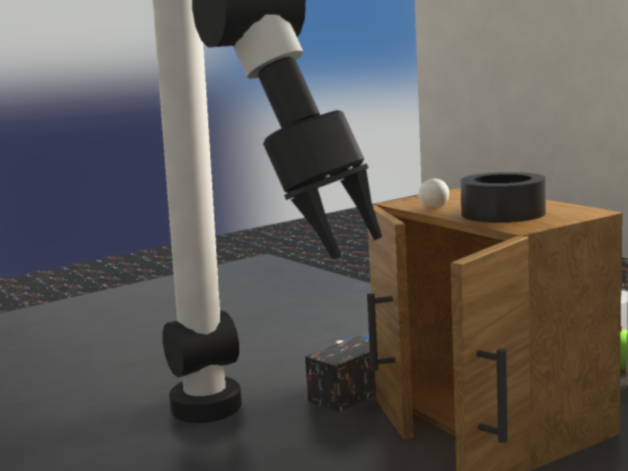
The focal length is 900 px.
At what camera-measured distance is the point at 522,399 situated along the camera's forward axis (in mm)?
1103

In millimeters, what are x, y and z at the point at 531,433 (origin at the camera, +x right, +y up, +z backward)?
(276, -251, -1140)

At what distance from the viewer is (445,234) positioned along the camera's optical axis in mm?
1402

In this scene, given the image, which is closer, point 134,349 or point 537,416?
point 537,416

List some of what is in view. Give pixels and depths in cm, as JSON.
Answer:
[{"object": "box", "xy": [340, 375], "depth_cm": 135.8}, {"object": "ball", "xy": [434, 193], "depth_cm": 124.5}]

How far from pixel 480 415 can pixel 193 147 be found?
546 mm

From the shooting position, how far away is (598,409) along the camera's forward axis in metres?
1.20

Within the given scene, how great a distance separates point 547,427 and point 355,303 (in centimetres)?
78.5

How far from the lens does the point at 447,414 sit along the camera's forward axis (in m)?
1.31

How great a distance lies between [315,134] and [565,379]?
49.8 cm

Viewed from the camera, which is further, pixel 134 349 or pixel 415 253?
pixel 134 349

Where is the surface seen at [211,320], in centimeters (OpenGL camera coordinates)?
(-15.4, -12.7, -134.9)

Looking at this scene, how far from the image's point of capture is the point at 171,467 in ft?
4.00

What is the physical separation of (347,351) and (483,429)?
40.4cm

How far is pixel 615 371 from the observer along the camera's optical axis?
1209 millimetres

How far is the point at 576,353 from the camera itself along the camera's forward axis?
45.76 inches

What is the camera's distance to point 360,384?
4.562ft

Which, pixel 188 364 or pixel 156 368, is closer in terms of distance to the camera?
pixel 188 364
